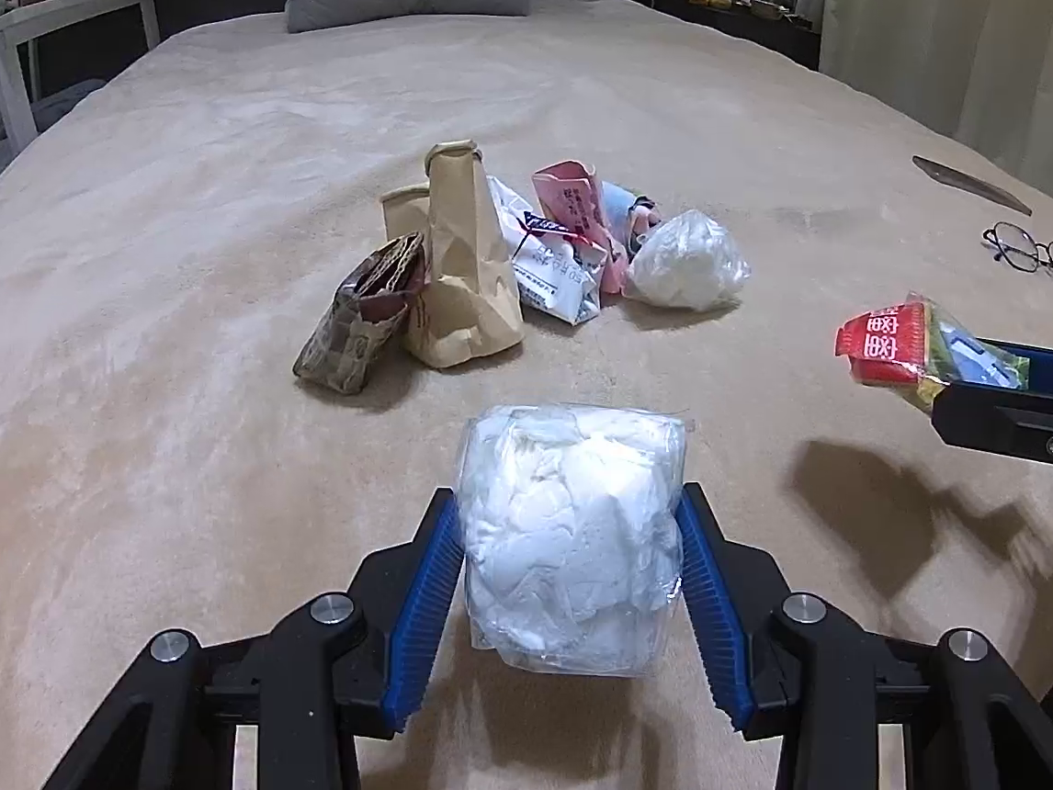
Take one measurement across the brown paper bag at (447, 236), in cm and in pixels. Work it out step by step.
Actual size ≈ 8.2 cm
Edges: (432, 148), (468, 358)
Size in the image = √((468 - 432)² + (358 - 148)²) = 213 px
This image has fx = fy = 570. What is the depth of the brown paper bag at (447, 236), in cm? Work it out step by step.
Depth = focal length · actual size / size in the image = 570 · 8.2 / 213 = 21.9 cm
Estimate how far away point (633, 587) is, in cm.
9.5
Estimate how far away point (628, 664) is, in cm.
9.5
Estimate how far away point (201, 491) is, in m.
0.157
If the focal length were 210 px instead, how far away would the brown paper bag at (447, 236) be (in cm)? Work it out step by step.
Depth = focal length · actual size / size in the image = 210 · 8.2 / 213 = 8.1 cm
